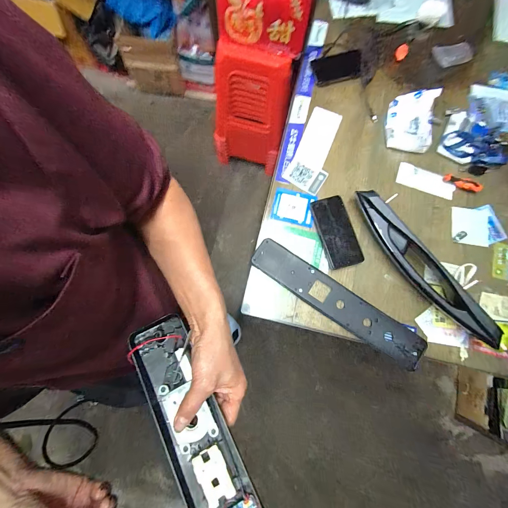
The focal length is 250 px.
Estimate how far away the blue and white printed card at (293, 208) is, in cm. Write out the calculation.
Edge pixels: (270, 211), (313, 221)
Real size parallel to the image plane ≈ 10.1 cm
Size in the image = √((313 - 270)² + (221 - 211)²) = 44 px
Depth = focal length × real size / size in the image = 250 × 10.1 / 44 = 57.4 cm
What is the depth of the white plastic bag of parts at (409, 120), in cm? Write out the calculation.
Edge pixels: (419, 90), (419, 153)
Real size parallel to the image plane ≈ 15.1 cm
Size in the image = 153 - 90 = 63 px
Depth = focal length × real size / size in the image = 250 × 15.1 / 63 = 59.9 cm
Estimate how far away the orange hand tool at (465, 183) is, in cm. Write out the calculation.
Edge pixels: (442, 178), (482, 189)
Real size parallel to the image plane ≈ 9.8 cm
Size in the image = √((482 - 442)² + (189 - 178)²) = 41 px
Depth = focal length × real size / size in the image = 250 × 9.8 / 41 = 59.8 cm
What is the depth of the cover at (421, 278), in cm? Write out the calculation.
Edge pixels: (355, 192), (499, 349)
Real size parallel to the image plane ≈ 44.5 cm
Size in the image = √((499 - 355)² + (349 - 192)²) = 213 px
Depth = focal length × real size / size in the image = 250 × 44.5 / 213 = 52.2 cm
